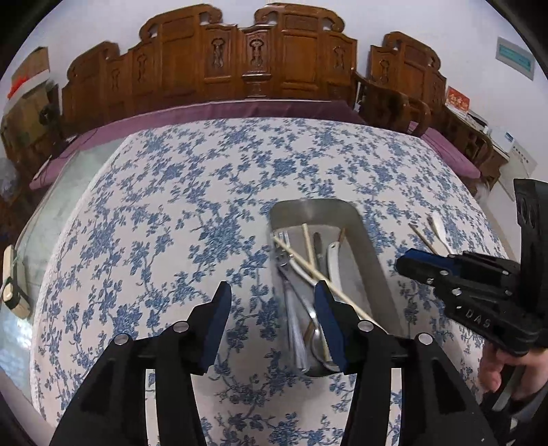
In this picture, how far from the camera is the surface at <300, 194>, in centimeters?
approximately 36.0 centimeters
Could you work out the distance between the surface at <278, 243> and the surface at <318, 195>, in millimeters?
approximately 139 millimeters
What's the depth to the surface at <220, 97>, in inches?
approximately 39.4 inches
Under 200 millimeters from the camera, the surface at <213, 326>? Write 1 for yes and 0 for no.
1
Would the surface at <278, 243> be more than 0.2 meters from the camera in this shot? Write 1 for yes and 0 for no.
1
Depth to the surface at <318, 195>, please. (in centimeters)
approximately 36.1 centimeters
